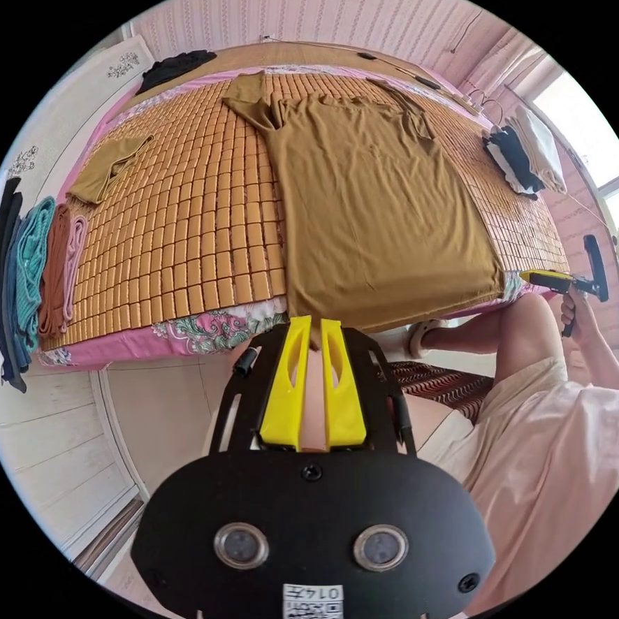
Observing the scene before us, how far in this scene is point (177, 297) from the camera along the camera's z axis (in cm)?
30.1

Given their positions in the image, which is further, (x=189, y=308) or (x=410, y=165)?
(x=410, y=165)

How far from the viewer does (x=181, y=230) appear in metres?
0.321

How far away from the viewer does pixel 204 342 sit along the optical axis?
0.330 metres

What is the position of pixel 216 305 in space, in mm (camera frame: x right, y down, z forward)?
(-154, -7, 307)

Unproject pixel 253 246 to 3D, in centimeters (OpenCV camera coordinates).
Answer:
(-9.8, -11.1, 32.9)

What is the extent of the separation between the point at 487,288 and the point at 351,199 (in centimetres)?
41.6

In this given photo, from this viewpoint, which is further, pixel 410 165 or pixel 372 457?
pixel 410 165

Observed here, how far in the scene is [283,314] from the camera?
33.1 cm

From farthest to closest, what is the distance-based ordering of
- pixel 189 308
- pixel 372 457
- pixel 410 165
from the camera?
1. pixel 410 165
2. pixel 189 308
3. pixel 372 457

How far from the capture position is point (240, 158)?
1.177 ft

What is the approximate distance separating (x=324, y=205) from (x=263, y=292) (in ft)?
0.702

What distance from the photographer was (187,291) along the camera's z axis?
30.6cm

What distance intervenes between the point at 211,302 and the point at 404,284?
0.358m

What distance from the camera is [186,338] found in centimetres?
31.9

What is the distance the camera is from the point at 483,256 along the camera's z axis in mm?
380

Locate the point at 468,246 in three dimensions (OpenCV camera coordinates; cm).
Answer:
(39.8, -16.5, 38.1)

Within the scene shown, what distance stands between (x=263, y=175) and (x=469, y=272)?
518 millimetres

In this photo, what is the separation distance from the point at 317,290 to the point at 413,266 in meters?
0.209

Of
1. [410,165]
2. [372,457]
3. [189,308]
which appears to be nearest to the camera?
[372,457]

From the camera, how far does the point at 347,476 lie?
0.042 meters

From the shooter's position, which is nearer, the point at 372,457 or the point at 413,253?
the point at 372,457

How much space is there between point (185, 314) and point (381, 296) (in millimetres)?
355
